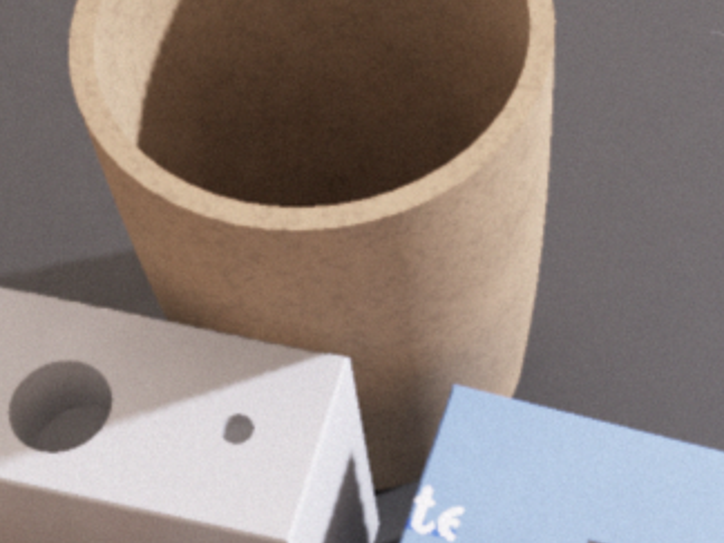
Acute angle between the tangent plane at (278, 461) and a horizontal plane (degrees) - 0 degrees
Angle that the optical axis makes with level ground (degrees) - 59 degrees
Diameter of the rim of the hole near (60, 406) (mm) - 15 mm
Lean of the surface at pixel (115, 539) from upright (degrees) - 0 degrees
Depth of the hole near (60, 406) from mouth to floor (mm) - 16 mm
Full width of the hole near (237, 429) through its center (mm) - 5 mm
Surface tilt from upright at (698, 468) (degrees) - 90 degrees
